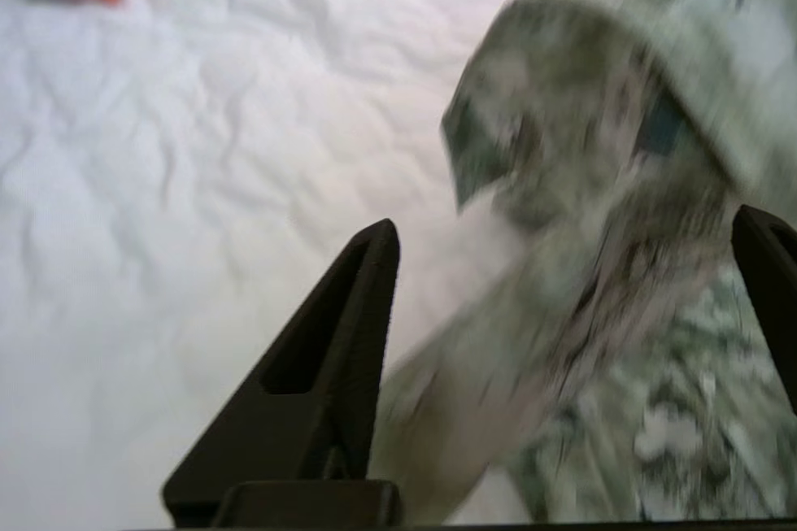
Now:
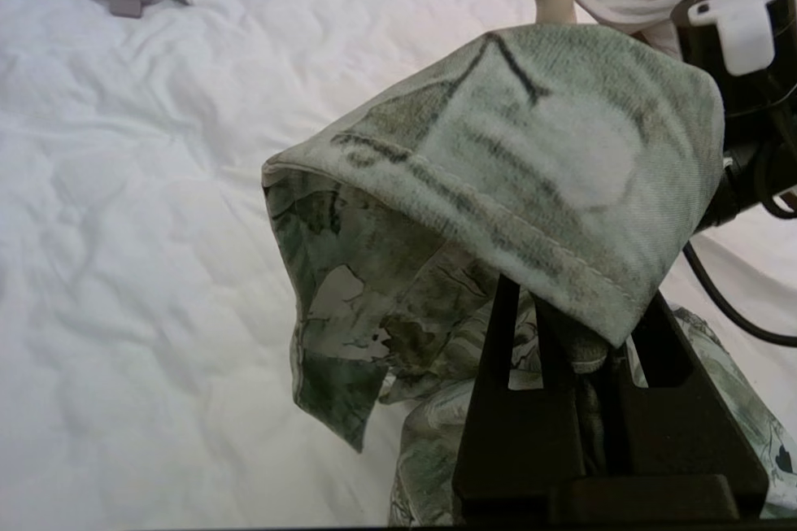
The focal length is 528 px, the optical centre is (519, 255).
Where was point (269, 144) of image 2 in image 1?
[375, 38]
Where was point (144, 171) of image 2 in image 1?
[270, 64]
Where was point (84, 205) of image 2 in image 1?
[225, 94]
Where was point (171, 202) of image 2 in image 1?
[294, 90]
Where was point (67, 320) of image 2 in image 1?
[221, 190]
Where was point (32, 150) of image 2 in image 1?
[182, 48]
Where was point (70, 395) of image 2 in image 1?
[229, 249]
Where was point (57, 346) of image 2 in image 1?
[215, 210]
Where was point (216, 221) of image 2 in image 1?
[333, 107]
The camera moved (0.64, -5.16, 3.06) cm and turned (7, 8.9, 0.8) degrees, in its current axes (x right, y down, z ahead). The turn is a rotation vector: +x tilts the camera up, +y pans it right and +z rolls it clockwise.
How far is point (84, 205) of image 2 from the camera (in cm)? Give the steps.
Match in image 1: (225, 94)
Lens distortion: small
Corrected for the turn = (225, 94) rotated by (-7, -8.9, -0.8) degrees = (116, 154)
Parallax in y = 154 - 205 = -51 px
Pixels from centre = 154 - 255 = -101 px
Depth = (focal length × move down - pixels from centre × move ahead) / parallax = (528 × (-5.16) - (-101) × 3.06) / (-51) = (-2724.48 - (-309.06)) / (-51) = -2415.42 / (-51) = 47.4 cm
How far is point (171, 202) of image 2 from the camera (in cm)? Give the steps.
Match in image 1: (294, 90)
Lens distortion: small
Corrected for the turn = (294, 90) rotated by (-7, -8.9, -0.8) degrees = (196, 152)
Parallax in y = 152 - 202 = -50 px
Pixels from centre = 152 - 255 = -103 px
Depth = (focal length × move down - pixels from centre × move ahead) / parallax = (528 × (-5.16) - (-103) × 3.06) / (-50) = (-2724.48 - (-315.18)) / (-50) = -2409.3 / (-50) = 48.2 cm
